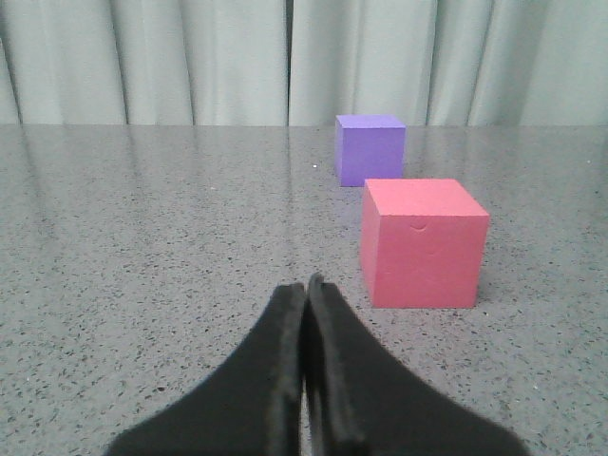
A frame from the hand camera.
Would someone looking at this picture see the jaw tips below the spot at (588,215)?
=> Yep.
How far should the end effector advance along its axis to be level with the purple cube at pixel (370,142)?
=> Approx. 0.342 m.
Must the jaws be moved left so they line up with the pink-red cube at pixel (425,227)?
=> Nope.
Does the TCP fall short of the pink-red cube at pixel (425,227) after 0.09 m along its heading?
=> Yep.
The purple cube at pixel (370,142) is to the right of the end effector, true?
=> Yep.
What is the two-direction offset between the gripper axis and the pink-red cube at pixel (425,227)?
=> 0.068 m to the right and 0.027 m down.
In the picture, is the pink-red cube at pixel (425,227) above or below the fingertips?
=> Above.
